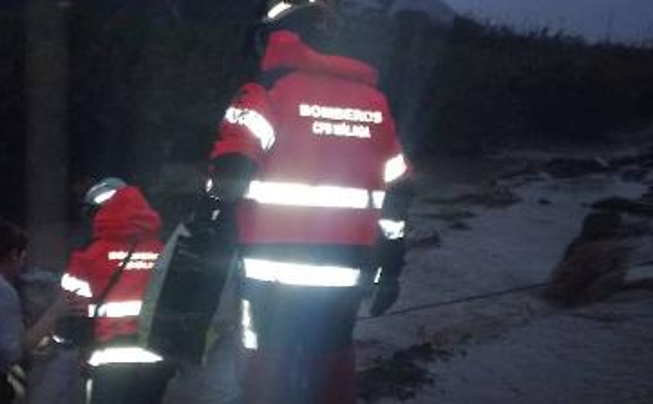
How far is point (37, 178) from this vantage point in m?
13.6

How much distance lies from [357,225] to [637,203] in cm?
1197

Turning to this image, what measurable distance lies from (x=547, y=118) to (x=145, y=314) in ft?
92.7

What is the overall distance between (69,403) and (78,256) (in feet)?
7.92

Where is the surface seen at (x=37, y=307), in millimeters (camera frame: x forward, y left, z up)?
(8731, 2895, -1048)

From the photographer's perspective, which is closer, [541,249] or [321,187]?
[321,187]

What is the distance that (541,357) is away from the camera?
6.34m

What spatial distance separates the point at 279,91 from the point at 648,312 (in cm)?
493

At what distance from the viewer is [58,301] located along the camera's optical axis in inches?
157

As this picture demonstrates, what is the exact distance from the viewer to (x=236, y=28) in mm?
22472

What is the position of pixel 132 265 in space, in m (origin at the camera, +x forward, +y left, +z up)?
(4.17, 0.92, -0.30)

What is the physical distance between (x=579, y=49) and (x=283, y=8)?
43.3 metres

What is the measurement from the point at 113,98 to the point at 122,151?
874 millimetres

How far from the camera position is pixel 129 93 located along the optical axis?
1502 centimetres

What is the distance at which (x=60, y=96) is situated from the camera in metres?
14.0

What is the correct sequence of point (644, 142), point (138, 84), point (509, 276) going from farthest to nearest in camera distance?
point (644, 142), point (138, 84), point (509, 276)

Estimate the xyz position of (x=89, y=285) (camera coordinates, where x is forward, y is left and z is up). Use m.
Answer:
(4.13, 1.11, -0.39)

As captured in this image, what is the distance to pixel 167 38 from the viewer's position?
18.1 metres

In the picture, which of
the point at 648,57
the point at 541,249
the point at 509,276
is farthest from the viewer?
the point at 648,57

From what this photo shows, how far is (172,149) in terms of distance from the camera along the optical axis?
16.7 m

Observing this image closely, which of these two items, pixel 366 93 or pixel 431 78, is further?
pixel 431 78

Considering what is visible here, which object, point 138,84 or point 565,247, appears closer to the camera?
point 565,247

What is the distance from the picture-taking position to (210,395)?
6.08 metres
